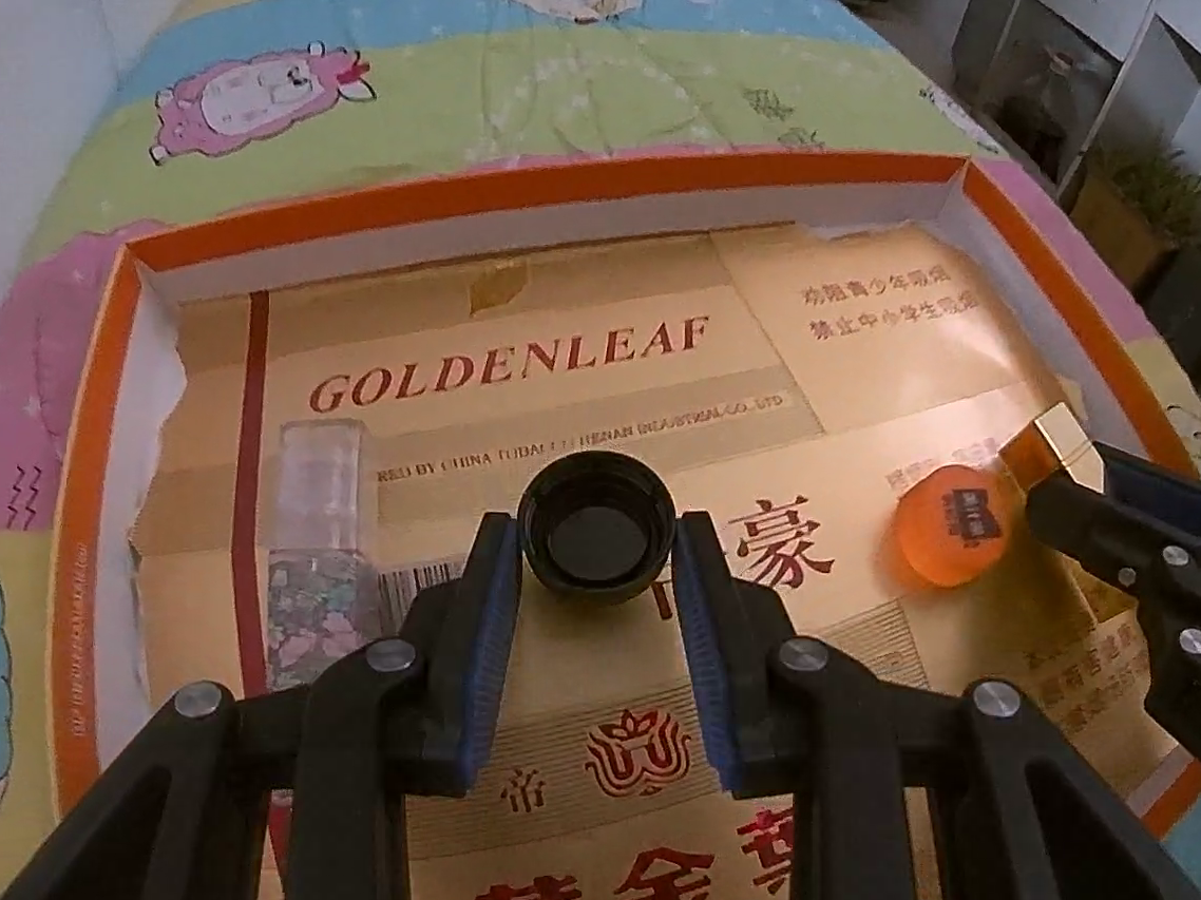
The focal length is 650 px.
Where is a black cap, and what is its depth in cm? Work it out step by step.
Location: (597, 519)
Endpoints: (582, 598), (609, 452)
Size in pixels = √((609 - 582)² + (598 - 452)²) = 148 px
Real size ≈ 2.9 cm
Depth = focal length × real size / size in pixels = 650 × 2.9 / 148 = 12.7 cm
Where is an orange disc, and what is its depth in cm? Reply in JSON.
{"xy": [950, 529], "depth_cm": 13.8}
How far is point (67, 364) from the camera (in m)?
0.162
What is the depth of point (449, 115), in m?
0.256
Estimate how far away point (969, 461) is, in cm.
16.5
